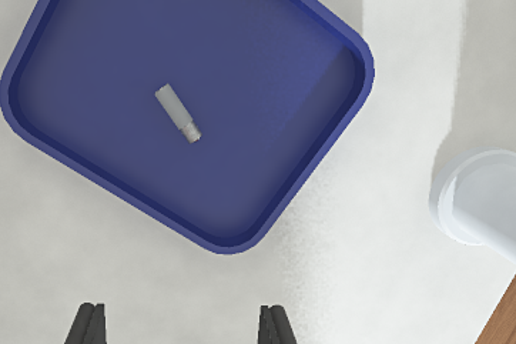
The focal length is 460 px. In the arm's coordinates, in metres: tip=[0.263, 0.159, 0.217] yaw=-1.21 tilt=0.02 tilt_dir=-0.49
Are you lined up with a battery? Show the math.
Battery: pixel (178, 113)
Where the gripper would land: (179, 147)
Error right in the image ≈ -0.001 m
Error up in the image ≈ 0.030 m
Image right, in the arm's axes = (cos(yaw), sin(yaw)) = (cos(-1.21), sin(-1.21)) = (0.353, -0.936)
Image up, in the arm's axes = (-sin(yaw), cos(yaw)) = (0.936, 0.353)
Move = error right × image right + error up × image up = -0.001 × (0.353, -0.936) + 0.030 × (0.936, 0.353) = (0.028, 0.012) m
Goal = tip + move = (0.263, 0.159) + (0.028, 0.012) = (0.291, 0.171) m
Length of the move = √(0.028² + 0.012²) = 0.030 m
Lined up (within 0.02 m)? 0.030 ≥ 0.02, so no
